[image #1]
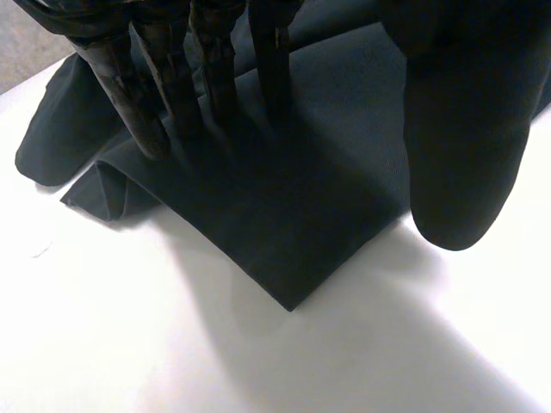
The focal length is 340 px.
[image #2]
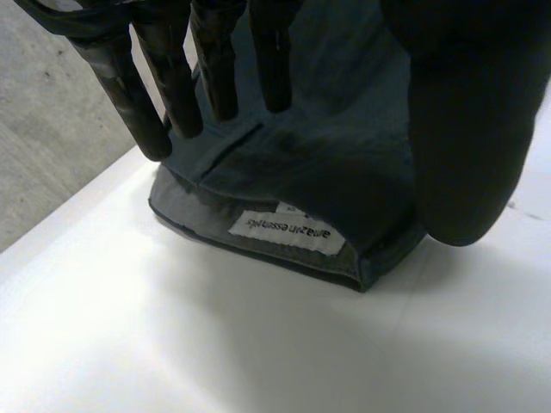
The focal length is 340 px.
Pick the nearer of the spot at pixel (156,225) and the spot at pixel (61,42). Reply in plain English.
The spot at pixel (156,225) is in front.
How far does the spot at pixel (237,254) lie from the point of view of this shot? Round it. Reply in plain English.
The camera is 30 cm from the spot at pixel (237,254).
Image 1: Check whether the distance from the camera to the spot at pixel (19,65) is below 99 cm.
Yes.
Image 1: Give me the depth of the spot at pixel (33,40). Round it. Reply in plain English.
The camera is 60 cm from the spot at pixel (33,40).
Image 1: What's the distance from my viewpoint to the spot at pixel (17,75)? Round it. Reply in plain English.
That's 61 cm.
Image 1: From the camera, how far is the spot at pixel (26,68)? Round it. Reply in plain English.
About 61 cm from the camera.
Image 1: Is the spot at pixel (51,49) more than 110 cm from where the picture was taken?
No.
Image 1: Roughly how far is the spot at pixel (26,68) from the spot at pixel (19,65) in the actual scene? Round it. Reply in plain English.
Around 1 cm.
